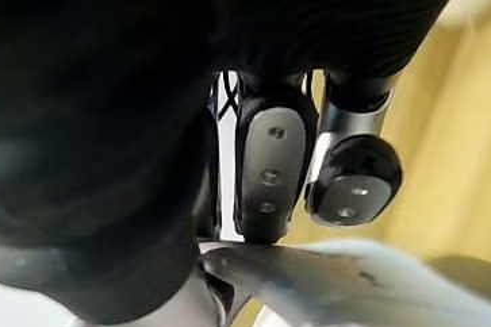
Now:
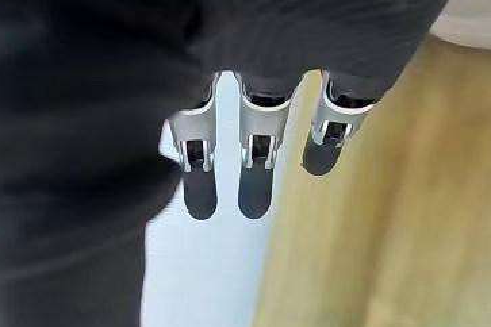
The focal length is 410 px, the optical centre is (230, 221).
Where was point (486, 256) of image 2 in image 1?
out of view
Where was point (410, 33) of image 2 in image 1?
on the gripper
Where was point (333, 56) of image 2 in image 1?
on the gripper
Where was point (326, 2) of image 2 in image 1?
on the gripper
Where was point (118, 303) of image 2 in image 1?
on the gripper
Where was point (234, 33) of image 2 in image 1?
on the gripper
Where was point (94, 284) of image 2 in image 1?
on the gripper
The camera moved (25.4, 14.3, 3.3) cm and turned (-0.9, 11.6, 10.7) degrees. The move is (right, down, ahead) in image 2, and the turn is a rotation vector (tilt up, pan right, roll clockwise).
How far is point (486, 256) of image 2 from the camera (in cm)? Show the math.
Same point in image 1: out of view, so can't triangulate
Depth by eye ≈ 20.5 cm
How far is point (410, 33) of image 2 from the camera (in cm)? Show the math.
Same point in image 1: it moves with the camera, so can't triangulate
Depth by eye ≈ 7.2 cm
